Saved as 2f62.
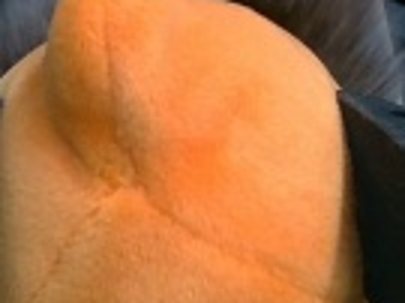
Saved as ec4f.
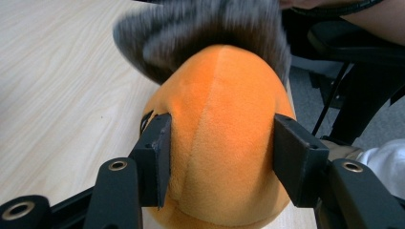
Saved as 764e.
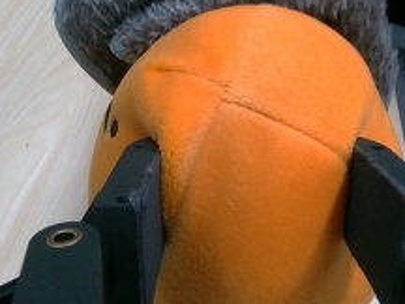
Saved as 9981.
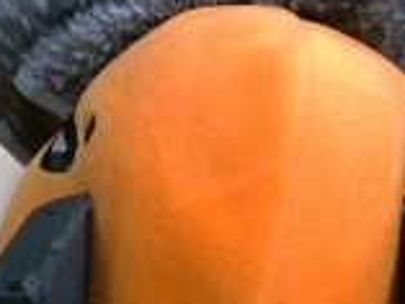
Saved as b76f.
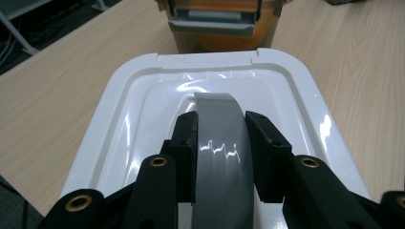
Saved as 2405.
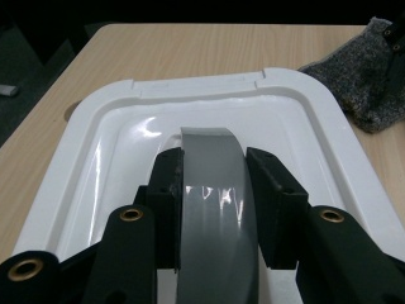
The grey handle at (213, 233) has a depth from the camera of 3.2 inches.
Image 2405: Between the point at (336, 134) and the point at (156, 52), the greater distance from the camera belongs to the point at (156, 52).
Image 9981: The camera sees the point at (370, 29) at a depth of 4.8 inches.
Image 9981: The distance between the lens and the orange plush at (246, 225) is 3.0 inches.
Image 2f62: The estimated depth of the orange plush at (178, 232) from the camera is 3.0 inches.
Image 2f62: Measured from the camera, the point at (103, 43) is 3.1 inches away.
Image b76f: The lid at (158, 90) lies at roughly 6.9 inches from the camera.
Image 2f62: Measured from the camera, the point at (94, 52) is 3.1 inches away.
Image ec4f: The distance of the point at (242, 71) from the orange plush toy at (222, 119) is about 1.1 inches.
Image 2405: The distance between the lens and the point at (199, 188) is 3.4 inches.
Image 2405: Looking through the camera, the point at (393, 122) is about 12.5 inches away.
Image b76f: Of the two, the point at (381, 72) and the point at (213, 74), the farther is the point at (381, 72).
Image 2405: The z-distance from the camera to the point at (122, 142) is 6.7 inches.
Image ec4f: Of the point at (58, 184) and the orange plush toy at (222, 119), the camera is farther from the point at (58, 184).
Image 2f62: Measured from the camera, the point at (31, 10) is 5.3 inches away.
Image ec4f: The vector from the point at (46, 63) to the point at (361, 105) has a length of 23.2 inches.
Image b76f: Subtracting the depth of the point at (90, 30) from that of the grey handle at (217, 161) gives -14.3 inches.
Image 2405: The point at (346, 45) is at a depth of 15.4 inches.
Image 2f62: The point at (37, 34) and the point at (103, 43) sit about 2.5 inches from each other.
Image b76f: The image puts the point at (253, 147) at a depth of 3.5 inches.
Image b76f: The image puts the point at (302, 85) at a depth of 6.3 inches.
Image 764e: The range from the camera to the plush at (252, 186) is 3.5 inches.
